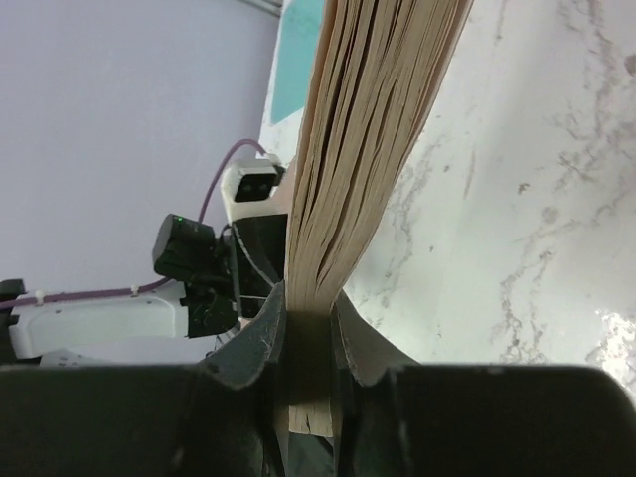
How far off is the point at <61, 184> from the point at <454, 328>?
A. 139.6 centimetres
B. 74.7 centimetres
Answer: B
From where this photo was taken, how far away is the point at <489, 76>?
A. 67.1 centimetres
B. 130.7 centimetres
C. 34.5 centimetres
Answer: C
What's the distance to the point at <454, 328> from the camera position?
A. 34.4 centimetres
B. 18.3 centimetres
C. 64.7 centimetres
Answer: A
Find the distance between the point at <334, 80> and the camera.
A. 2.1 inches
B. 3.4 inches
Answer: B
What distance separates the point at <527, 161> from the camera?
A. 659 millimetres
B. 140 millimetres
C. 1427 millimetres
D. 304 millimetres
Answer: D
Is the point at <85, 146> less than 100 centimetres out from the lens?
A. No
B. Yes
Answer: B
